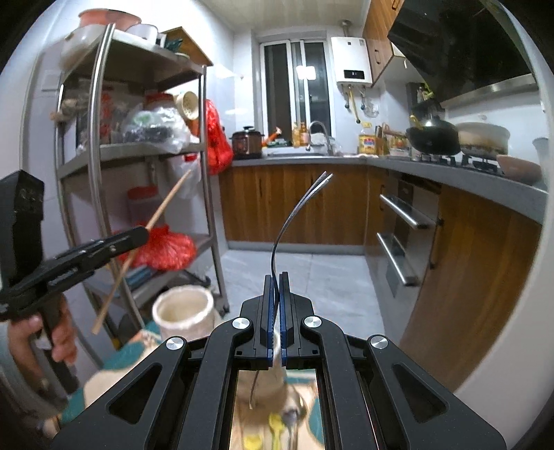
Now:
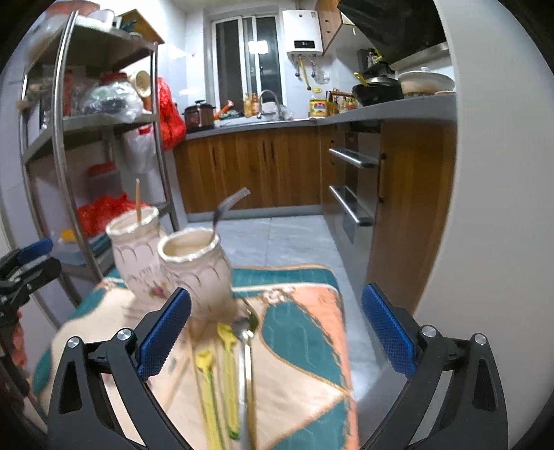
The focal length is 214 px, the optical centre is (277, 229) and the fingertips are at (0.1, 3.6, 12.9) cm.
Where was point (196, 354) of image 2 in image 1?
[244, 438]
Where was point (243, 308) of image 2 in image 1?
[294, 396]
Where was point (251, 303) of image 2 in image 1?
[301, 391]
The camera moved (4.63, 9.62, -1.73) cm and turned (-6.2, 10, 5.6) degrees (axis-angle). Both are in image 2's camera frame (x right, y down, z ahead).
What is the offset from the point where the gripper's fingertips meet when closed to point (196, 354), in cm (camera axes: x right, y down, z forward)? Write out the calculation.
Match in image 1: (244, 438)
Lens distortion: too large to triangulate
Depth ≈ 20.0 cm
Right of the camera ≈ -9.3 cm
Down from the camera ≈ 14.4 cm
From the fingertips = (right, down, depth) - fingertips = (-9.3, 14.4, 20.0) - (0.1, 3.6, 12.9) = (-9.4, 10.8, 7.1) cm
Between the fingers? no
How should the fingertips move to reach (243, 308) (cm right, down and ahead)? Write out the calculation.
Match in image 1: (294, 396)
Lens distortion: too large to triangulate
Depth ≈ 27.2 cm
Right of the camera ≈ -4.6 cm
Down from the camera ≈ 10.7 cm
From the fingertips = (right, down, depth) - fingertips = (-4.6, 10.7, 27.2) - (0.1, 3.6, 12.9) = (-4.7, 7.1, 14.3) cm
Between the fingers? no
